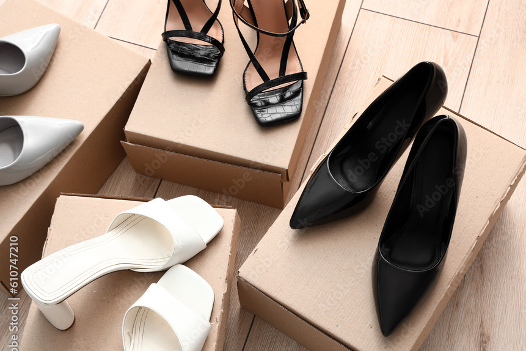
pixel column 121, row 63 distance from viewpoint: 84.9 cm
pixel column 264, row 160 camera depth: 79.2 cm
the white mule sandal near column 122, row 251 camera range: 73.4 cm
